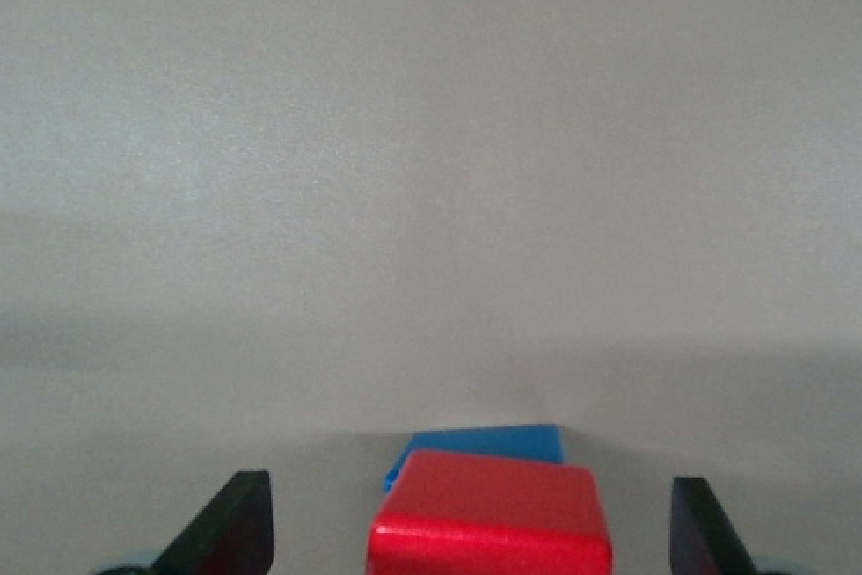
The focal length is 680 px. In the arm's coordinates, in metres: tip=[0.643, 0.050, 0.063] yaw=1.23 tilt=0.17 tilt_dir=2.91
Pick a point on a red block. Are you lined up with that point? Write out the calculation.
Red block: pixel (489, 551)
Going straight down, the gripper lands at: (478, 493)
Offset right in the image ~ 0.004 m
Offset up in the image ~ -0.006 m
Image right, in the arm's axes = (cos(yaw), sin(yaw)) = (cos(1.23), sin(1.23)) = (0.334, 0.942)
Image up, in the arm's axes = (-sin(yaw), cos(yaw)) = (-0.942, 0.334)
Move = offset right * image right + offset up * image up = 0.004 * (0.334, 0.942) + (-0.006) * (-0.942, 0.334) = (0.007, 0.002) m
Target = tip + move = (0.643, 0.050) + (0.007, 0.002) = (0.650, 0.052) m
Length of the move = sqrt(0.007**2 + 0.002**2) = 0.007 m
Lined up (within 0.02 m)? 0.007 < 0.02, so yes
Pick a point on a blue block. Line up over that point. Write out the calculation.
Blue block: pixel (537, 443)
Going straight down, the gripper lands at: (478, 493)
Offset right in the image ~ 0.016 m
Offset up in the image ~ -0.002 m
Image right, in the arm's axes = (cos(yaw), sin(yaw)) = (cos(1.23), sin(1.23)) = (0.334, 0.942)
Image up, in the arm's axes = (-sin(yaw), cos(yaw)) = (-0.942, 0.334)
Move = offset right * image right + offset up * image up = 0.016 * (0.334, 0.942) + (-0.002) * (-0.942, 0.334) = (0.007, 0.014) m
Target = tip + move = (0.643, 0.050) + (0.007, 0.014) = (0.650, 0.064) m
Length of the move = sqrt(0.007**2 + 0.014**2) = 0.016 m
Lined up before the move (within 0.02 m)? 0.016 < 0.02, so yes
